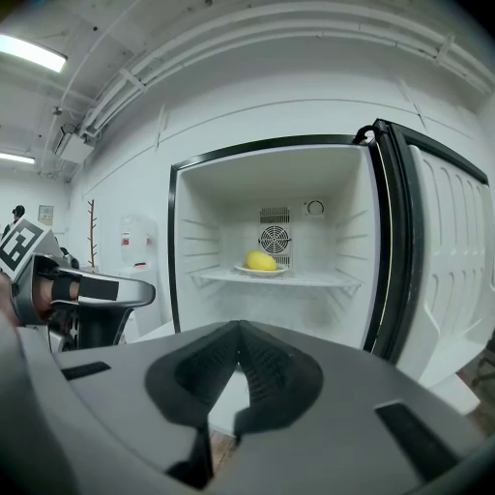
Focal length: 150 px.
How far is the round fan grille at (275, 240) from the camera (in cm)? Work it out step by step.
Physical span ≈ 8.1 cm
Edges: (264, 230), (284, 249)
Span in the image = √((284 − 264)² + (249 − 230)²) = 28 px
Depth = focal length × physical span / span in the image = 150 × 8.1 / 28 = 43.4 cm
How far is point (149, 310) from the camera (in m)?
1.160
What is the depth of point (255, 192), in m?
0.402
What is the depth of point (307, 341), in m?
0.071
